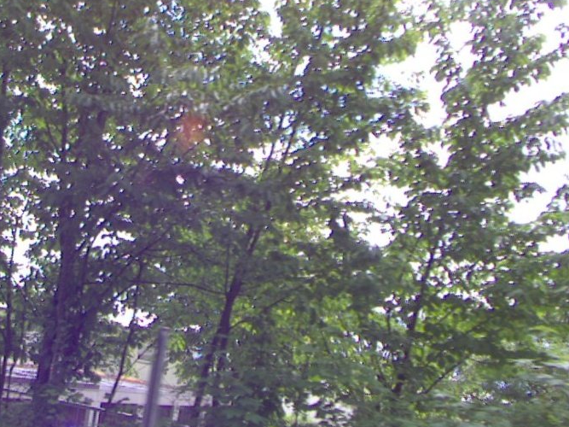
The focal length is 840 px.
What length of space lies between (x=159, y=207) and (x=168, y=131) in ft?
1.91

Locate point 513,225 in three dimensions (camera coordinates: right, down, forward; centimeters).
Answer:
(215, 14, 896)

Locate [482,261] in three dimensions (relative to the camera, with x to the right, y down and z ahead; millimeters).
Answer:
(1896, 490, 9009)

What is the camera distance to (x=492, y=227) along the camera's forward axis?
9.22 m

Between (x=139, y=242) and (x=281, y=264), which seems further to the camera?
(x=139, y=242)

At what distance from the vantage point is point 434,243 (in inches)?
337

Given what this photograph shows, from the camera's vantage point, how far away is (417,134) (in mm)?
7681

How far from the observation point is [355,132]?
27.3ft

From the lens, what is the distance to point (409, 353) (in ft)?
28.7

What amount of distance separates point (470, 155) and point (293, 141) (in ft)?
5.60

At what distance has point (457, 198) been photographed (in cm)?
841

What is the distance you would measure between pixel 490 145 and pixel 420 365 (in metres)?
2.14

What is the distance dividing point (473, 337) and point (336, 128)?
109 inches

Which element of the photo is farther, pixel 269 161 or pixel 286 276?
pixel 269 161

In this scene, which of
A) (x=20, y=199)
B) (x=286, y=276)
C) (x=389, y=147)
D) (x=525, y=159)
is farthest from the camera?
(x=20, y=199)

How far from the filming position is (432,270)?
8.71 metres

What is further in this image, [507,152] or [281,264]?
[507,152]

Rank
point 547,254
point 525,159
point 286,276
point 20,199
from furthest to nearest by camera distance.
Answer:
1. point 20,199
2. point 547,254
3. point 525,159
4. point 286,276

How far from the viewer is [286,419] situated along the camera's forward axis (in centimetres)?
846

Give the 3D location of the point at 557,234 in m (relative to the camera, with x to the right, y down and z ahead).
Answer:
(2.52, 0.23, 8.86)

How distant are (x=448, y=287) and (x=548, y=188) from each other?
4.21 feet

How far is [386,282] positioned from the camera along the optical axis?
7.04 metres

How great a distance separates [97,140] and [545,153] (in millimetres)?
3939
